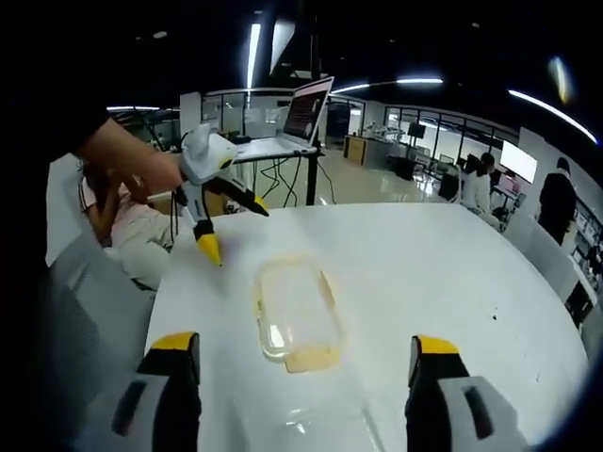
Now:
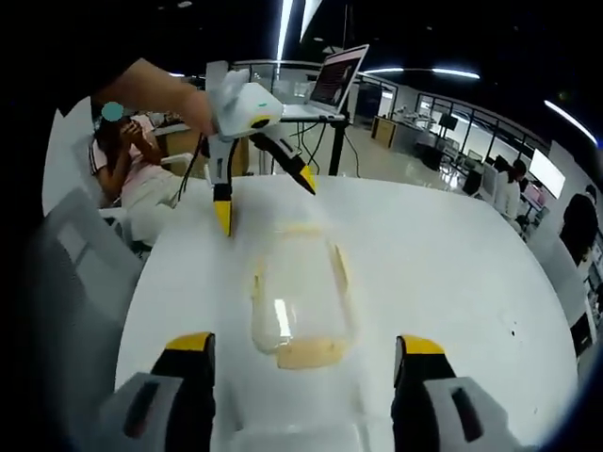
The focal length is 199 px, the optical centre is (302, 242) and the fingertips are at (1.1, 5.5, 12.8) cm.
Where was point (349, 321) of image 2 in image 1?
[340, 330]
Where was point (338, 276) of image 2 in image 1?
[325, 293]
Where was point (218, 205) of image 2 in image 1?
[205, 239]
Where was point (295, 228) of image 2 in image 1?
[281, 257]
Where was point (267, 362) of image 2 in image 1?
[277, 368]
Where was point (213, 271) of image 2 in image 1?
[217, 300]
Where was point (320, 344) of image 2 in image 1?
[318, 350]
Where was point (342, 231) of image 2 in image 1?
[324, 255]
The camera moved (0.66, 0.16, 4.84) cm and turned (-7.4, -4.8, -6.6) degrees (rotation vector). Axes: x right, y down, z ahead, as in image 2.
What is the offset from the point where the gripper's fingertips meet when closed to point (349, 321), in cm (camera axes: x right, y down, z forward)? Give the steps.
Match in image 1: (340, 330)
Lens distortion: too large to triangulate
Depth: about 20.4 cm
Right of the camera: about 5.2 cm
Down from the camera: about 8.8 cm
Offset = (right, down, depth) - fingertips = (5.2, 8.8, 20.4) - (1.1, 5.5, 12.8) = (4.1, 3.3, 7.6) cm
Between the fingers? no
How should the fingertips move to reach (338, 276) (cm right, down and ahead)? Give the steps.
Match in image 1: (325, 293)
Lens distortion: small
Without the rotation = (325, 293) rotated by (7.4, 4.8, 6.6) degrees = (337, 270)
Shift in y = 270 - 276 = -6 px, too small to triangulate
Depth: about 25.3 cm
Right of the camera = (x - centre x) * depth / focal length = (338 - 302) * 25.3 / 199 = 4.6 cm
Down from the camera = (y - centre y) * depth / focal length = (276 - 242) * 25.3 / 199 = 4.3 cm
Offset = (right, down, depth) - fingertips = (4.6, 4.3, 25.3) - (1.1, 5.5, 12.8) = (3.5, -1.2, 12.5) cm
Between the fingers? no
